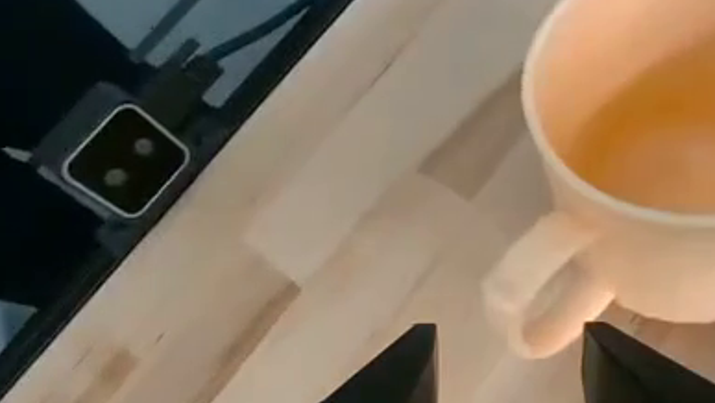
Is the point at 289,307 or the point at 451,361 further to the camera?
the point at 289,307

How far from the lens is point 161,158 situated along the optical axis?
0.300 m

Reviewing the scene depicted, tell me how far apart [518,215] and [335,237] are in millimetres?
81

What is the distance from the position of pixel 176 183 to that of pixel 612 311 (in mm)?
215

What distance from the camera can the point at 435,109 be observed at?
0.278 m

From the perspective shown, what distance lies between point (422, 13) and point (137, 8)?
198.9cm

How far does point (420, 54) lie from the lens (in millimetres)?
299

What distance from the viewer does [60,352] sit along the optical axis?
0.299m

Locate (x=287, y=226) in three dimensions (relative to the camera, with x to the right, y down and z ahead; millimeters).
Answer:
(-30, 12, 280)

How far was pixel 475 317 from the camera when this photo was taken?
8.70 inches

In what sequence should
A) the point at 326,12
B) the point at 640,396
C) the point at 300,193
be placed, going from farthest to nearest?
the point at 326,12, the point at 300,193, the point at 640,396

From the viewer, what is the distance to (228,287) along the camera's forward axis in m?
0.277

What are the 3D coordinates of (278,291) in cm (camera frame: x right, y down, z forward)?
(-3.3, 3.9, 26.5)

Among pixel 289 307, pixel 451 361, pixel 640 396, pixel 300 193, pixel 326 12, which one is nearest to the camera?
pixel 640 396

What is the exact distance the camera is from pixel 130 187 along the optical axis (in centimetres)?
29.6

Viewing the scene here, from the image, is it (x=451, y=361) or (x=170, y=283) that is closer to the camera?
(x=451, y=361)

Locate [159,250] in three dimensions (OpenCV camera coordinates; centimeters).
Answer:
(-9.3, 2.4, 30.4)

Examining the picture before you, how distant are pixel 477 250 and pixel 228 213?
4.99 inches

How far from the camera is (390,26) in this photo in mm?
317

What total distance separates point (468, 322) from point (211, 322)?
11.6 centimetres

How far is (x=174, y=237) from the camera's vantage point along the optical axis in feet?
1.000

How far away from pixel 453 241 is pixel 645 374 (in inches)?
6.55

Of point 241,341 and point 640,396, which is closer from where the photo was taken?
point 640,396
